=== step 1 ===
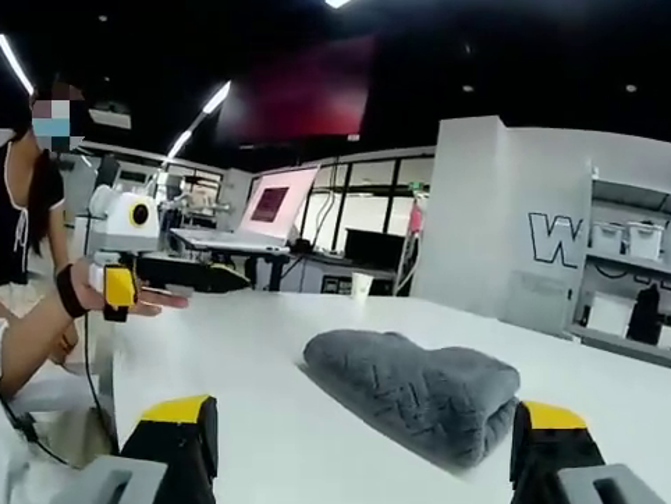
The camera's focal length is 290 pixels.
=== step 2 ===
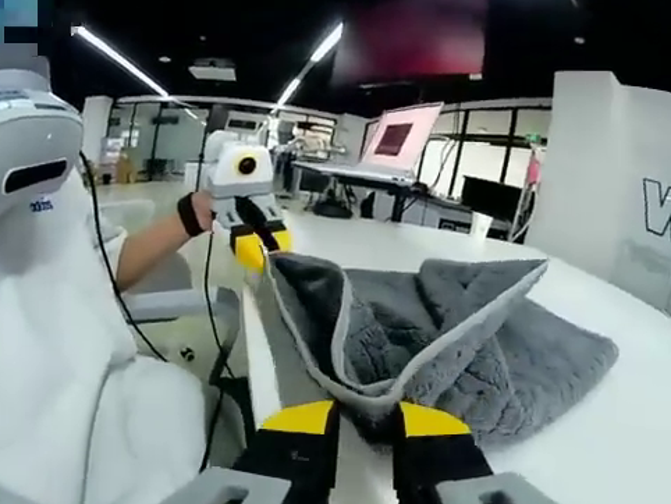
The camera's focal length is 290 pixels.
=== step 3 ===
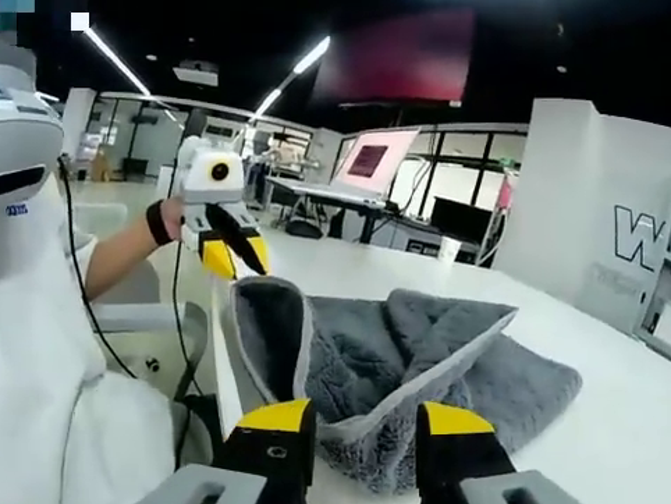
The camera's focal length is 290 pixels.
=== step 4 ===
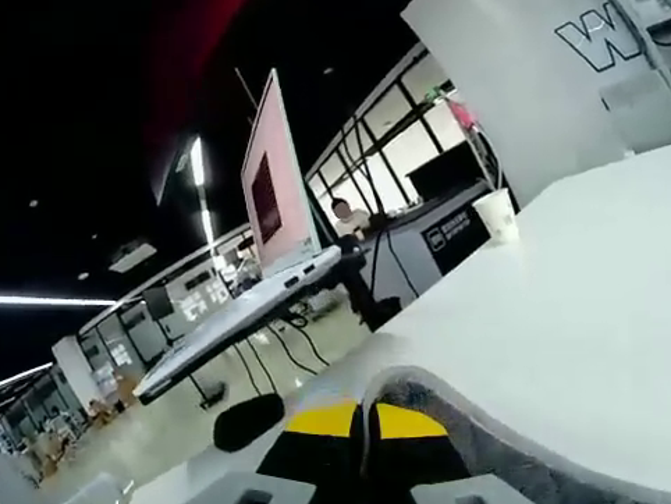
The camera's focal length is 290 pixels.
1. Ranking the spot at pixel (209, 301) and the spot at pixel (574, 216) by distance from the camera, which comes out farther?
spot at pixel (209, 301)
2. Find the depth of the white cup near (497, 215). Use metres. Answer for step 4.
0.44
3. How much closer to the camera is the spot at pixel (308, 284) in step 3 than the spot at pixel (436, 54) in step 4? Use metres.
1.70
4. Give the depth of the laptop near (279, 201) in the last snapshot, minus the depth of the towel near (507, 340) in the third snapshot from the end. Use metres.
0.17
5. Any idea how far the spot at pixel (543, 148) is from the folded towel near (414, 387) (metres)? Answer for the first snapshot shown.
3.05
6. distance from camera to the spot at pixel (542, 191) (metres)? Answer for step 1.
2.26
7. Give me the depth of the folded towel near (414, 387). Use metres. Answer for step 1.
0.25
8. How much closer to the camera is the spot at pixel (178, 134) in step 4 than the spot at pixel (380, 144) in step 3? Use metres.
0.45
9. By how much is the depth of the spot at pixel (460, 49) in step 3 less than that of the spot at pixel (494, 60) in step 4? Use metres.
1.17
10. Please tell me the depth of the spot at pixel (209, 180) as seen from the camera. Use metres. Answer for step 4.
3.90
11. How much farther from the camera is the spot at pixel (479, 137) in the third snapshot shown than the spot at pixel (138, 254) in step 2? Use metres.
3.40
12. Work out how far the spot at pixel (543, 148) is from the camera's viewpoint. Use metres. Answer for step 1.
2.26
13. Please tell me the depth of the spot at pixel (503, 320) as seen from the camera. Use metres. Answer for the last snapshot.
0.24
